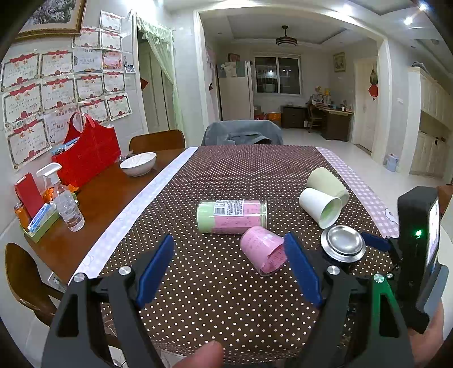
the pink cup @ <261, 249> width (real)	61mm
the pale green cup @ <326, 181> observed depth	375mm
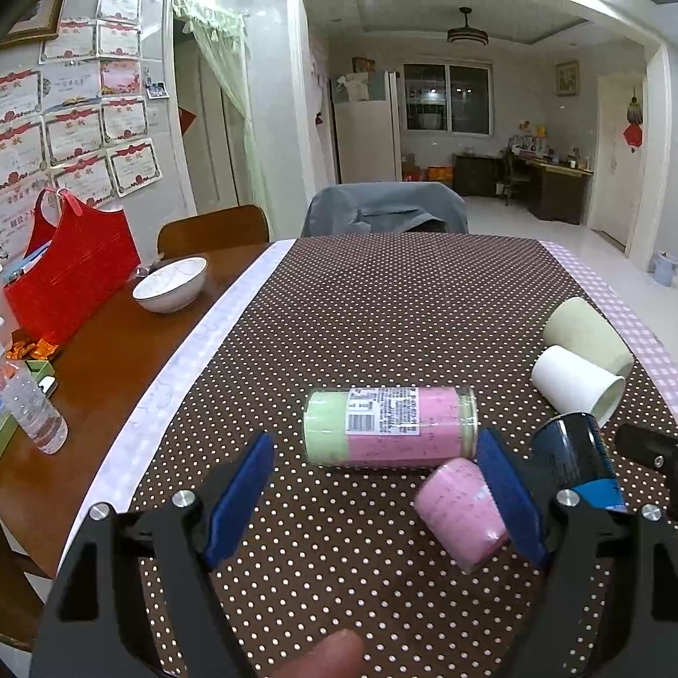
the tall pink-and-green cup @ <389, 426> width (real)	62mm
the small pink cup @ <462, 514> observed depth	180mm
